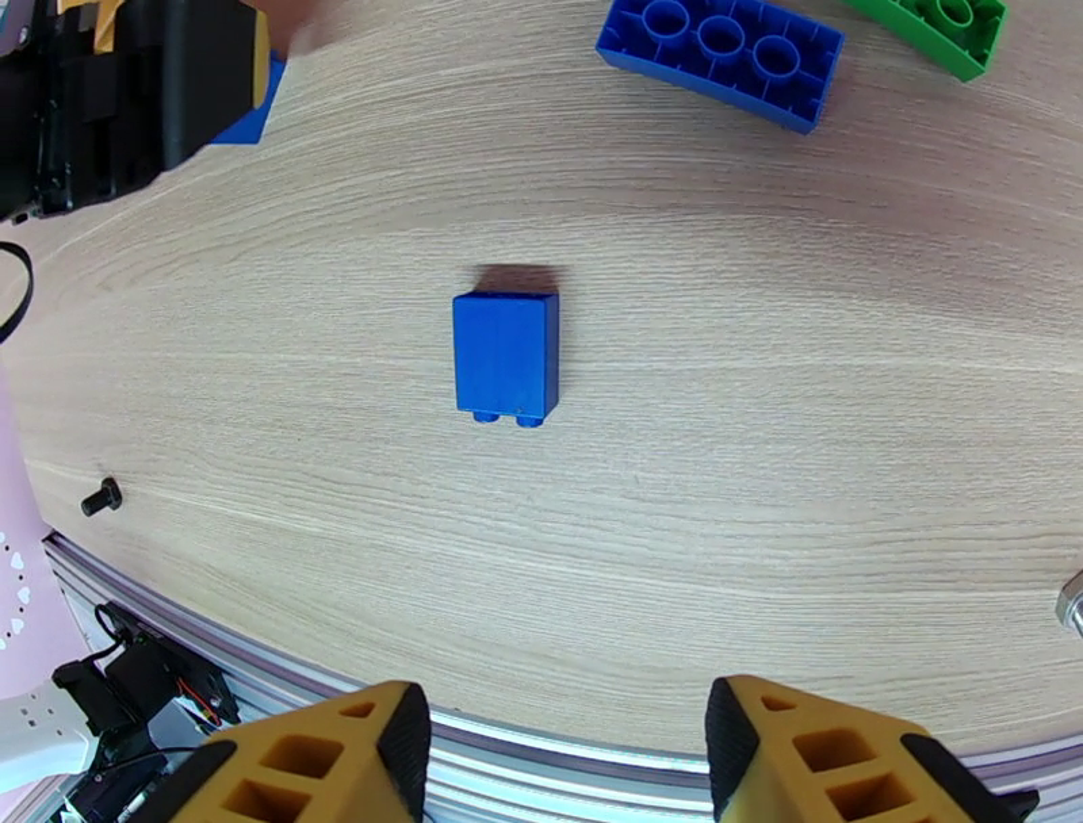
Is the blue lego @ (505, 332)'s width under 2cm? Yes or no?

No

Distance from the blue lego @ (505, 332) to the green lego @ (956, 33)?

17.4cm

